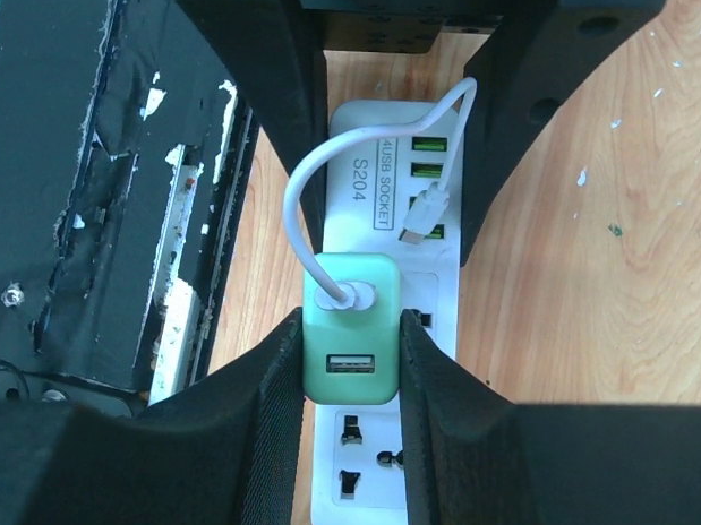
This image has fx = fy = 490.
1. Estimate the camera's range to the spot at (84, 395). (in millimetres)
213 millimetres.
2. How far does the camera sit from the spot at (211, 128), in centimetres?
21.4 centimetres.
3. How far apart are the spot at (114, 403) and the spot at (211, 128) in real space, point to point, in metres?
0.125 metres.
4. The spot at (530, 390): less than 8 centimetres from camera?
No.
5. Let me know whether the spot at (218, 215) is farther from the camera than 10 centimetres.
Yes.
